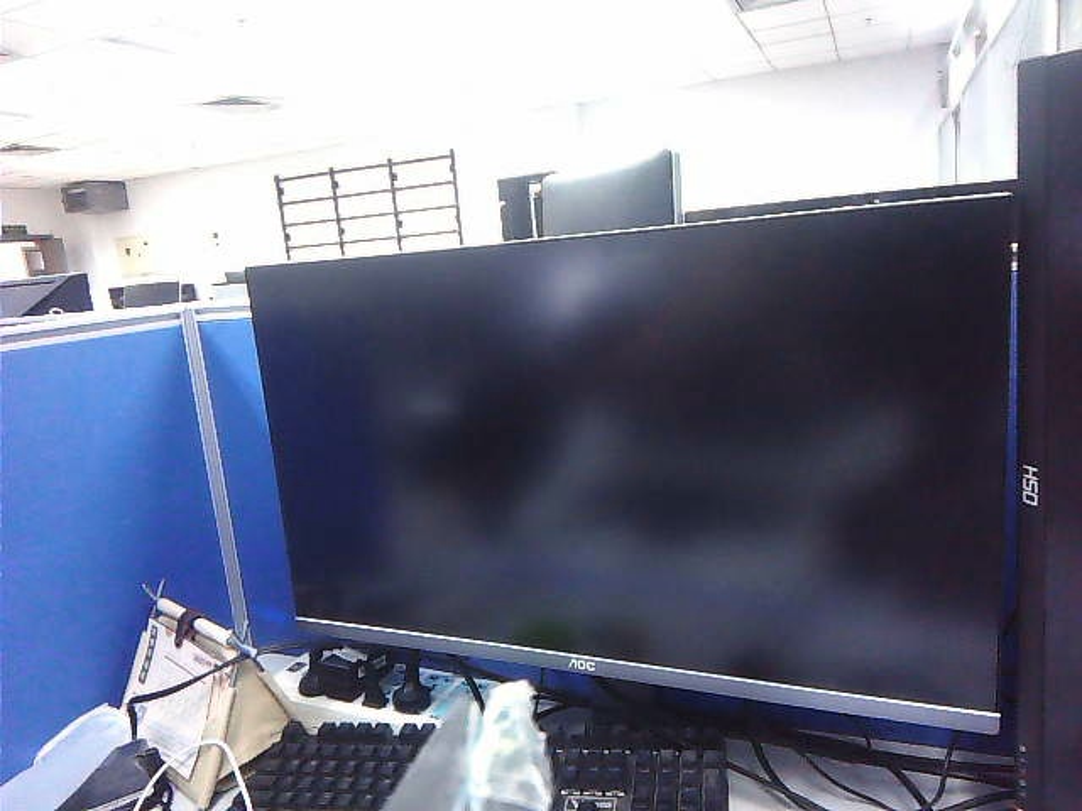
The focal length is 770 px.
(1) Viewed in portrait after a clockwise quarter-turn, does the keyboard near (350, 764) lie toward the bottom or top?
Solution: top
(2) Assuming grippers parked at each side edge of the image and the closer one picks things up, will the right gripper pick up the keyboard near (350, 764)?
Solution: no
